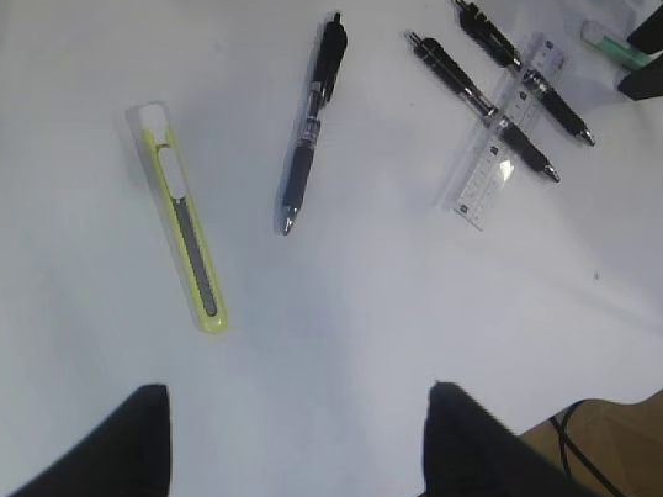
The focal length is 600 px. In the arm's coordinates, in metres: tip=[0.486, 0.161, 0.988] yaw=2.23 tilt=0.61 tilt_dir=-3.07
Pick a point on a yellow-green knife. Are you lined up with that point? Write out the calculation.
Yellow-green knife: at (183, 232)
Spot straight below the gripper: (144, 375)
Offset right in the image ≈ 0.016 m
Offset up in the image ≈ 0.076 m
Image right, in the arm's axes = (cos(yaw), sin(yaw)) = (cos(2.23), sin(2.23)) = (-0.612, 0.790)
Image up, in the arm's axes = (-sin(yaw), cos(yaw)) = (-0.790, -0.612)
Move = offset right × image right + offset up × image up = 0.016 × (-0.612, 0.790) + 0.076 × (-0.790, -0.612) = (-0.070, -0.034) m
Goal = tip + move = (0.486, 0.161) + (-0.070, -0.034) = (0.416, 0.127) m
Distance to move = √((-0.070)² + (-0.034)²) = 0.078 m
Lined up (within 0.02 m)? 0.078 ≥ 0.02, so no
